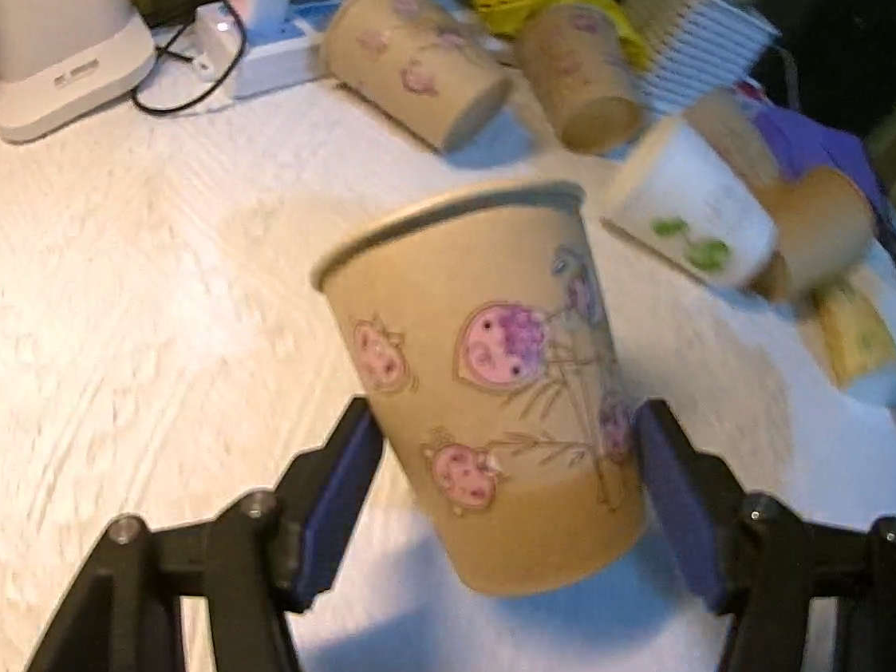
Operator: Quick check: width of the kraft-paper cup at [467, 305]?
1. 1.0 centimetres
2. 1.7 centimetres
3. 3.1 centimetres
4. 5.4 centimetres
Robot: 4
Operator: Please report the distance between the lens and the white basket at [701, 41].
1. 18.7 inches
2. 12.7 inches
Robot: 2
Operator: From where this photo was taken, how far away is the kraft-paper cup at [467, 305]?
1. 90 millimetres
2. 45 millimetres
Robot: 1
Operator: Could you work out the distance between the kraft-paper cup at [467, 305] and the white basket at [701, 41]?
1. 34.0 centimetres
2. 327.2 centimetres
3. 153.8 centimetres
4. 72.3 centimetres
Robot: 1
